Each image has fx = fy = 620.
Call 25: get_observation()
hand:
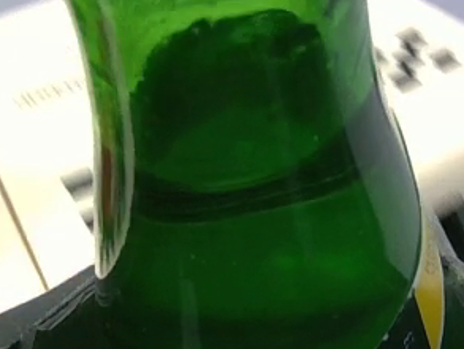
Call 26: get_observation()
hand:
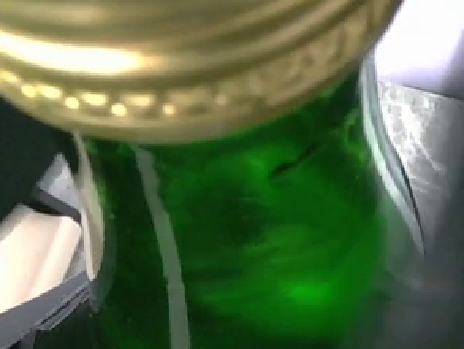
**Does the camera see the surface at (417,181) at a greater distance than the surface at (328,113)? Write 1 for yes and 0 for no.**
1

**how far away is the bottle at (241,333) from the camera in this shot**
8.5 cm

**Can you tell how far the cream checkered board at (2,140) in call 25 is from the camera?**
29.1 cm

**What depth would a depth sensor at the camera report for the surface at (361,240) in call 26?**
8.1 cm

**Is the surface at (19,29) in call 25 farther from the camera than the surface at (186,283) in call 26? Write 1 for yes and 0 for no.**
1

